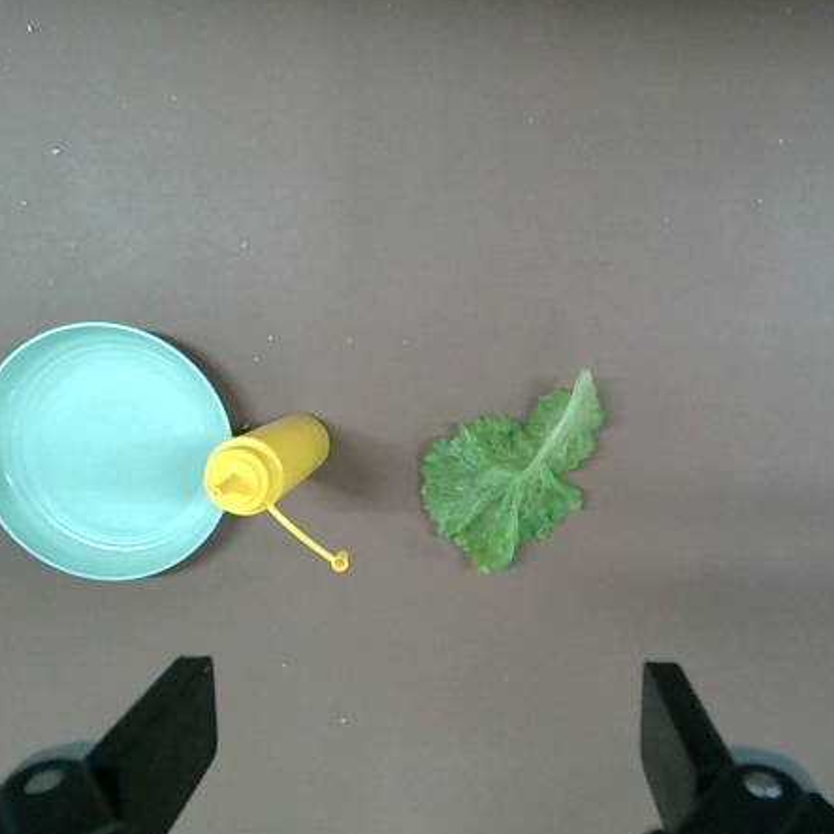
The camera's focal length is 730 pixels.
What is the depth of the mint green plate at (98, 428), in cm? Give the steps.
Physical size ≈ 19.6 cm
Edge pixels: (87, 576), (111, 325)
Size in the image = √((111 - 87)² + (576 - 325)²) = 252 px
Depth = focal length · physical size / size in the image = 730 · 19.6 / 252 = 56.8 cm
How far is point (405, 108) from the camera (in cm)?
53.8
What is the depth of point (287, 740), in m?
0.604
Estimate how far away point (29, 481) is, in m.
0.566
